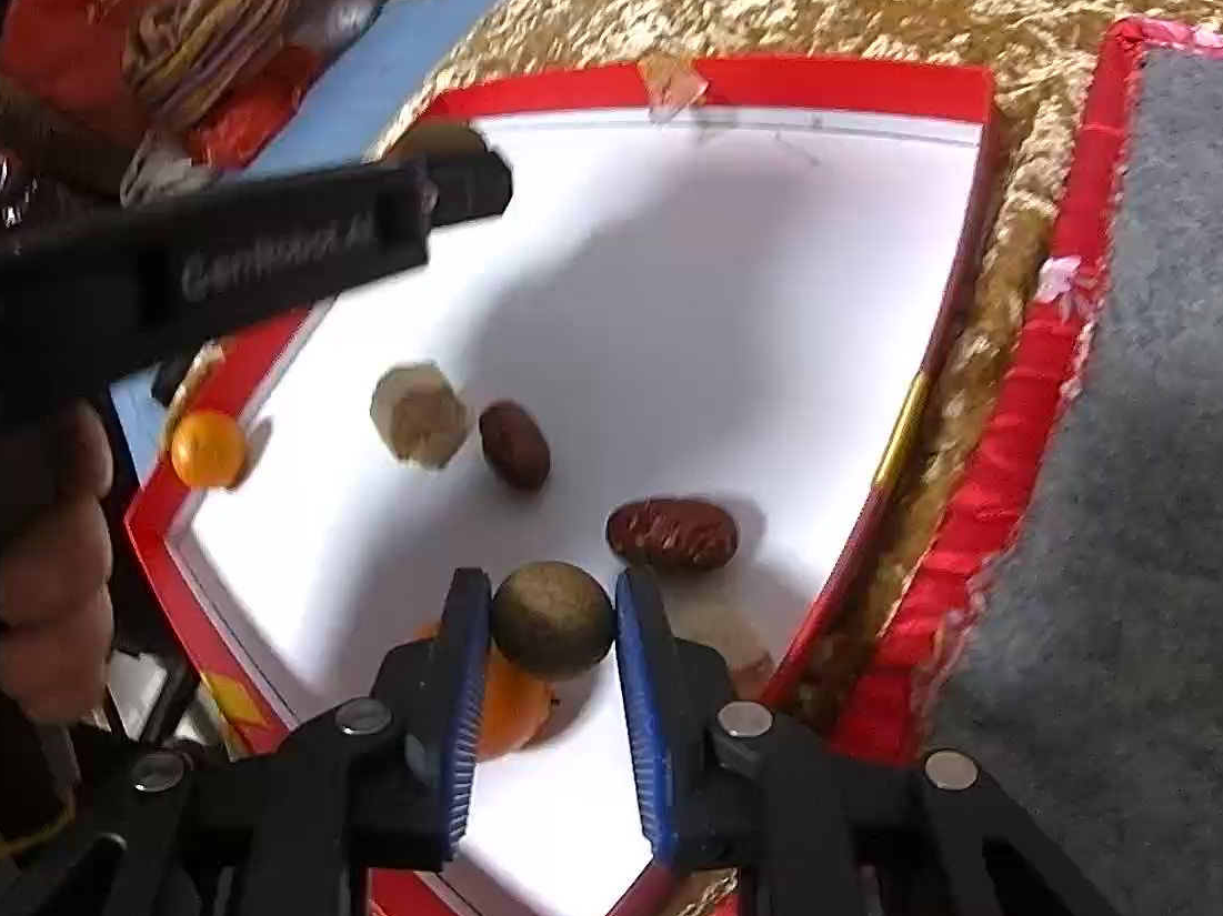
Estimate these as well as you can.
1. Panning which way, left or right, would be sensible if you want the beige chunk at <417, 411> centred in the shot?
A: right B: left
B
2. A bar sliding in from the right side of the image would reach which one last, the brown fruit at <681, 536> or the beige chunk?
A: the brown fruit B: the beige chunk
B
